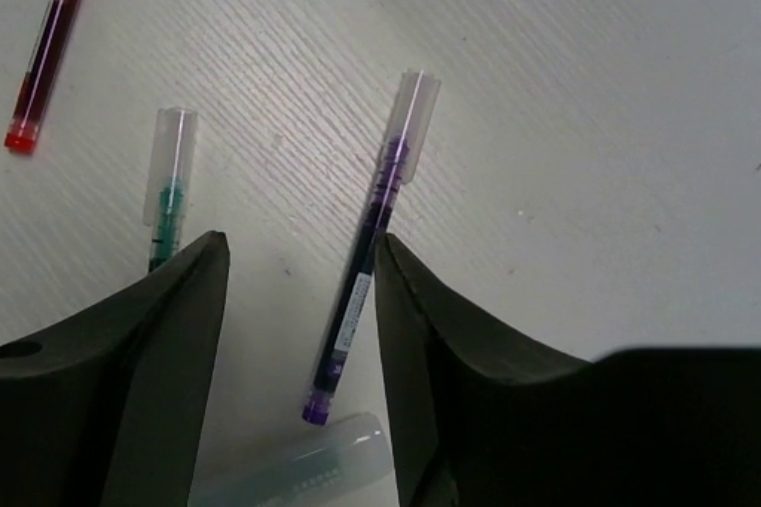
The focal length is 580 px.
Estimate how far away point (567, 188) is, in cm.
24.2
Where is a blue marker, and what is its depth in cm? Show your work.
Location: (418, 91)
Edges: (319, 424), (424, 72)
Size in the image = sqrt((424 - 319)**2 + (424 - 72)**2) = 367 px
True size ~ 14.3 cm
Distance from the camera = focal length * true size / size in the image = 580 * 14.3 / 367 = 22.6 cm
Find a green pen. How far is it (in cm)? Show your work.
Location: (177, 125)
Edges: (148, 187), (186, 192)
Size in the image = sqrt((186 - 148)**2 + (192 - 187)**2) = 38 px
True size ~ 1.4 cm
Distance from the camera = focal length * true size / size in the image = 580 * 1.4 / 38 = 21.4 cm
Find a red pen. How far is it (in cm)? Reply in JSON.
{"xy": [37, 81], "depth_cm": 21.1}
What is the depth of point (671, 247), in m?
0.246
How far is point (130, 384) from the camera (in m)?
0.077
